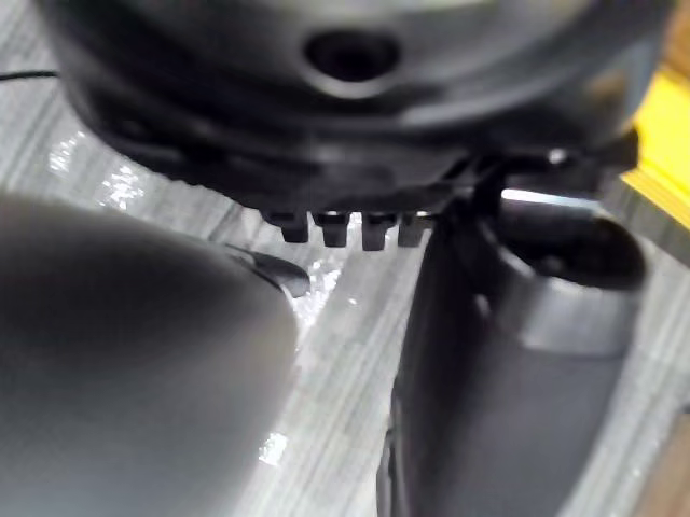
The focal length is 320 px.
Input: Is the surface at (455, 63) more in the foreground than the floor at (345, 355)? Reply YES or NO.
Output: YES
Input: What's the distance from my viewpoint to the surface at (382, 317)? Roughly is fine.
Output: It's roughly 630mm from the lens.
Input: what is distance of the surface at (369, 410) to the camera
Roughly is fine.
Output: Close to 658mm.
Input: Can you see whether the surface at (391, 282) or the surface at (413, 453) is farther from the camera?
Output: The surface at (391, 282).
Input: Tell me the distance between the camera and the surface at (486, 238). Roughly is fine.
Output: 47mm from the camera.
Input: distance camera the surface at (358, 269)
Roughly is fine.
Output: It's 606mm away.
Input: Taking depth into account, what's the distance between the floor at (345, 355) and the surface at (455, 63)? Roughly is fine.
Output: About 618mm.
